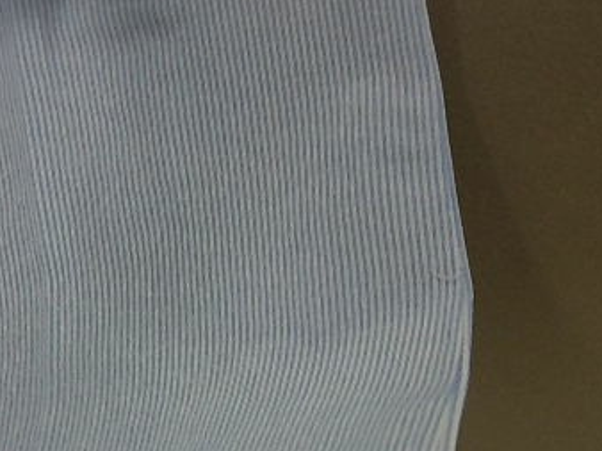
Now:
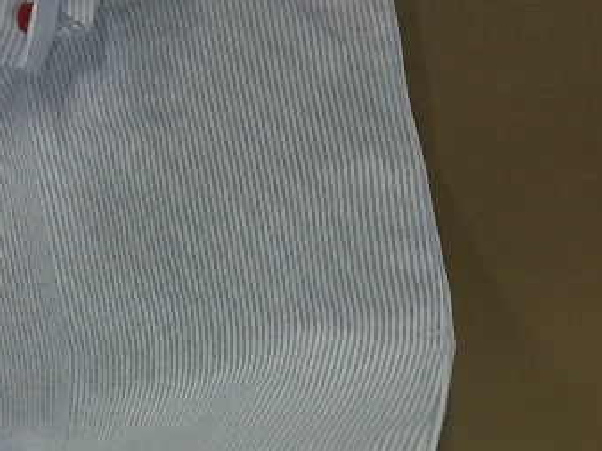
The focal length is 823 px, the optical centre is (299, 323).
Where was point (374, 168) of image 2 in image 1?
[388, 83]
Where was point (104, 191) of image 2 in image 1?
[93, 104]
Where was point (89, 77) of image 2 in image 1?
out of view
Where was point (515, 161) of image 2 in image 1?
[541, 78]
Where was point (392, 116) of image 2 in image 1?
[410, 27]
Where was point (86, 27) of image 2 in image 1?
out of view
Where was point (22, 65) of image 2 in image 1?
out of view
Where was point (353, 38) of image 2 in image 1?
out of view
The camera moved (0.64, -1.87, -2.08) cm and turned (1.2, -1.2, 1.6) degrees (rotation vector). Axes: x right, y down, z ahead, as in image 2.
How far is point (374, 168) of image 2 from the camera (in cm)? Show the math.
In image 1: (388, 83)
Lens distortion: small
With the camera's turn undone = (388, 83) rotated by (-1.2, 1.2, -1.6) degrees = (398, 98)
Disparity in y = 98 - 168 = -70 px
Pixels from centre = 98 - 323 = -225 px
Depth = (focal length * move down - pixels from centre * move ahead) / disparity = (823 * (-1.87) - (-225) * (-2.08)) / (-70) = (-1539.01 - 468) / (-70) = -2007.01 / (-70) = 28.7 cm
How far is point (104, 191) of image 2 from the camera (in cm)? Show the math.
In image 1: (93, 104)
Lens distortion: small
With the camera's turn undone = (93, 104) rotated by (-1.2, 1.2, -1.6) degrees = (107, 129)
Disparity in y = 129 - 191 = -62 px
Pixels from centre = 129 - 323 = -194 px
Depth = (focal length * move down - pixels from centre * move ahead) / disparity = (823 * (-1.87) - (-194) * (-2.08)) / (-62) = (-1539.01 - 403.52) / (-62) = -1942.53 / (-62) = 31.3 cm
